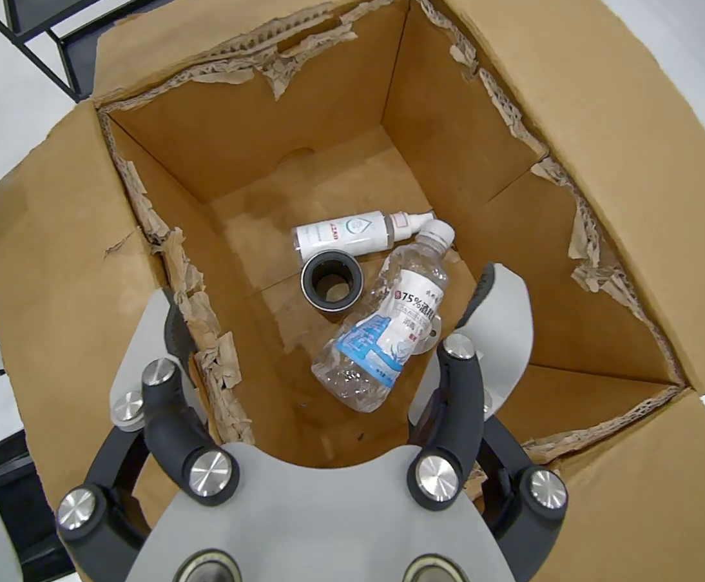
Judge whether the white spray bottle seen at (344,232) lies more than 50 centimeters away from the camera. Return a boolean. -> False
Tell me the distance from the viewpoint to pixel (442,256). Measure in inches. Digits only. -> 12.1
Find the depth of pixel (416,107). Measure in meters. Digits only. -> 0.258
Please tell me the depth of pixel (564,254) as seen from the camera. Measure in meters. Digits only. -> 0.194
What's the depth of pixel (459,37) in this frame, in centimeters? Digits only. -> 18.5
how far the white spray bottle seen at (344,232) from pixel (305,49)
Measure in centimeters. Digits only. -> 14.5
